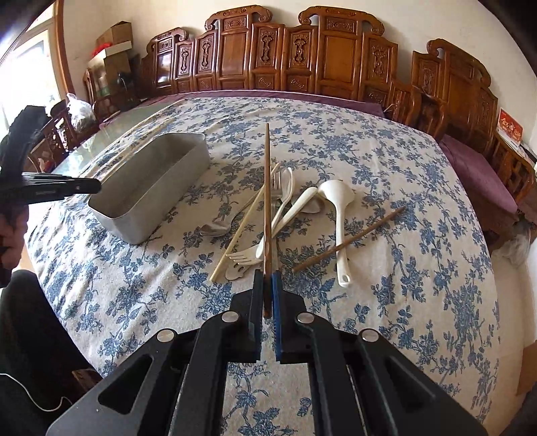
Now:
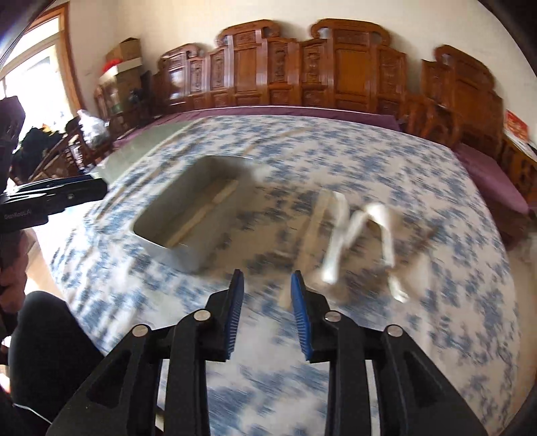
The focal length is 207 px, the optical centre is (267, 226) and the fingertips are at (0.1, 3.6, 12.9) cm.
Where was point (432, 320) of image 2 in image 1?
[385, 312]
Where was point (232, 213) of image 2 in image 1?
[183, 187]
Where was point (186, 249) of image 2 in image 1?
[128, 220]
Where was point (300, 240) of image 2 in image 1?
[240, 214]
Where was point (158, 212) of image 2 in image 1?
[115, 187]
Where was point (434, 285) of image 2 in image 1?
[391, 272]
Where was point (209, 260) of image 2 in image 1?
[154, 232]
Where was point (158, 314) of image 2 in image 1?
[102, 281]
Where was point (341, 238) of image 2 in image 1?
[283, 213]
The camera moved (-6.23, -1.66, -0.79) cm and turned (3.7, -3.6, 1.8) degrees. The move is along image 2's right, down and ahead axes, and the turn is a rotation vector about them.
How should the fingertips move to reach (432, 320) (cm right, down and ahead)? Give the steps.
Match in image 1: (385, 312)
Lens distortion: too large to triangulate
Estimated depth ≈ 16.8 cm
Right of the camera ≈ 19.8 cm
Down from the camera ≈ 11.2 cm
Offset = (right, down, depth) − fingertips = (19.8, 11.2, 16.8) − (0.1, 3.6, 12.9) = (19.7, 7.6, 3.9) cm
Would closing now pinch that exact spot? no
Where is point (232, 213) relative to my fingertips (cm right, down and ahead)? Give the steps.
Match in image 1: (183, 187)
Lens distortion: too large to triangulate
Estimated depth ≈ 30.2 cm
Right of the camera = (x − centre x) × depth ÷ focal length = (232 − 267) × 30.2 ÷ 207 = -5.1 cm
Down from the camera = (y − centre y) × depth ÷ focal length = (213 − 226) × 30.2 ÷ 207 = -1.9 cm
Offset = (right, down, depth) − fingertips = (-5.1, -1.9, 30.2) − (0.1, 3.6, 12.9) = (-5.2, -5.5, 17.3) cm
Would closing now pinch that exact spot? no
